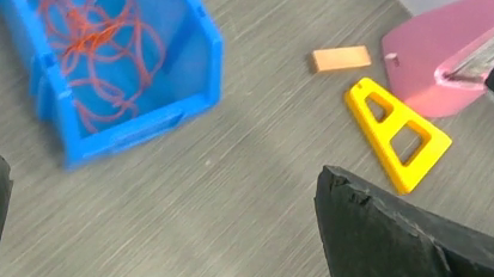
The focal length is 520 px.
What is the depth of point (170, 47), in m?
0.51
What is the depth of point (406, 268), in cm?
9.3
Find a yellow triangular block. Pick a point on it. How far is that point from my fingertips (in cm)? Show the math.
Where the fingertips would meet: pixel (161, 174), depth ~ 14.9 cm
Yellow triangular block: pixel (406, 174), depth ~ 56.5 cm
Forward = object depth - fingertip depth = 56.5 - 14.9 = 41.6 cm
Right of the fingertips ~ 25.9 cm
Down from the fingertips ~ 5.2 cm
Total distance = sqrt(forward**2 + right**2 + down**2) = sqrt(41.6**2 + 25.9**2 + 5.2**2) = 49.3 cm
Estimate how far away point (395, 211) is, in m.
0.10
